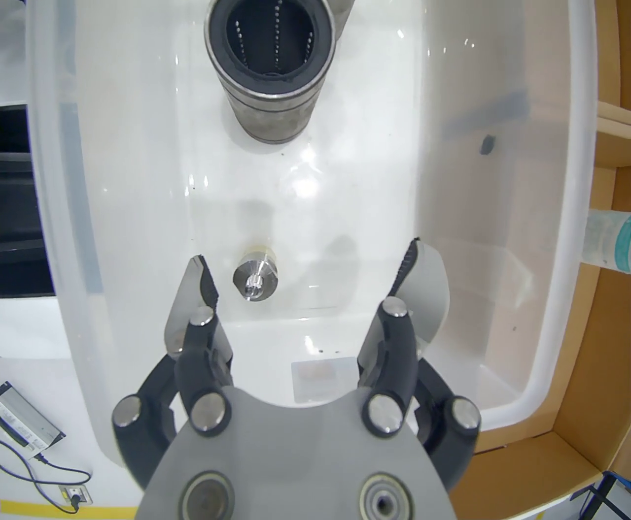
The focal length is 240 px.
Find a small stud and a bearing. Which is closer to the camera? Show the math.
Small stud: pixel (256, 284), depth ≈ 13.1 cm
Bearing: pixel (267, 110), depth ≈ 10.2 cm
Depths: 10.2 < 13.1
Closer to the camera: bearing
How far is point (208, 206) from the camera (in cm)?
16.2
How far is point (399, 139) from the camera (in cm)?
16.8
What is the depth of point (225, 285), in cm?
17.5
